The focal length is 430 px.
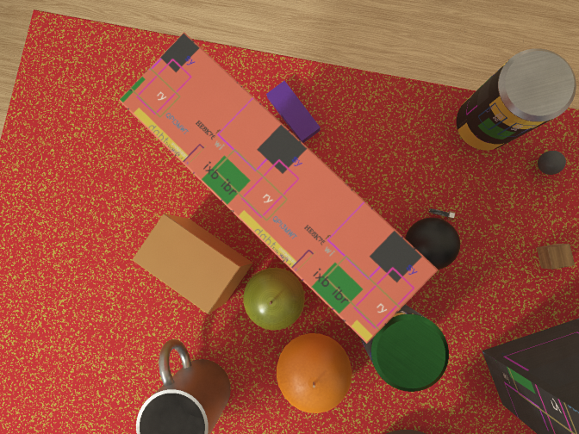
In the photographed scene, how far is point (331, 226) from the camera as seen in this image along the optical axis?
0.725 ft

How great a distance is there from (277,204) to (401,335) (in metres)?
0.209

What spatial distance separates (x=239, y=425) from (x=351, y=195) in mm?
380

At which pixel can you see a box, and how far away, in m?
(278, 188), 0.224 m

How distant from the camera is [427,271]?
217 mm

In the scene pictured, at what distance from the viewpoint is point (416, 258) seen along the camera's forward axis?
0.713ft

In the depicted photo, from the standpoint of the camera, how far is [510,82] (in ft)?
1.244

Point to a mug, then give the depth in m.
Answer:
(179,408), 0.488 m

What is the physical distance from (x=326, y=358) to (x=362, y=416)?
0.368ft

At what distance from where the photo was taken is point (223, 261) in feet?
1.369

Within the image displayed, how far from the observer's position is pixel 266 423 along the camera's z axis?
1.609 ft

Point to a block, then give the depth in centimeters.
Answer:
[555,256], 46.2 centimeters

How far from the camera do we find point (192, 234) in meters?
0.421

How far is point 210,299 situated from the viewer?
16.36 inches

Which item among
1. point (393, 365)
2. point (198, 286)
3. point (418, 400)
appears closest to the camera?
point (393, 365)

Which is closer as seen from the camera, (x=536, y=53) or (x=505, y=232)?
(x=536, y=53)

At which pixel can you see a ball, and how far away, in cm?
(435,241), 43.8 cm

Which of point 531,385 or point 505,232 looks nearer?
point 531,385

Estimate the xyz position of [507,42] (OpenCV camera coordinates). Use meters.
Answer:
(0.663, -0.529, 1.317)

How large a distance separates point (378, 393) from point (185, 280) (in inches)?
9.98

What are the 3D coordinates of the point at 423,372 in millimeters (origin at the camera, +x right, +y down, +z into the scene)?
(114, 132, 367)
